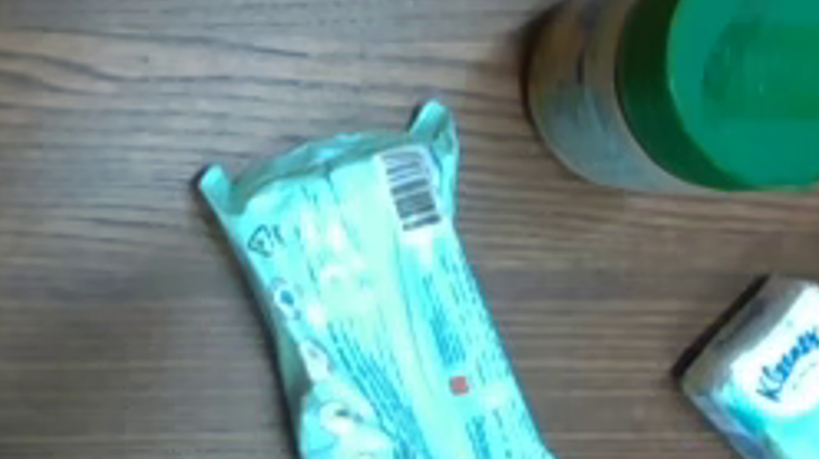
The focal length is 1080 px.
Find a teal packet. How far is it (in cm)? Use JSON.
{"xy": [427, 457], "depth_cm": 30.9}
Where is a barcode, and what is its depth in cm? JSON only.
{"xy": [404, 163], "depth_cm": 32.1}
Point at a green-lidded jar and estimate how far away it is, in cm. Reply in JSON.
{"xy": [705, 74], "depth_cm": 27.4}
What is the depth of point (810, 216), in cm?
37.0
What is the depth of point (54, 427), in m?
0.317
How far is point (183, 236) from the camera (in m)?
0.329
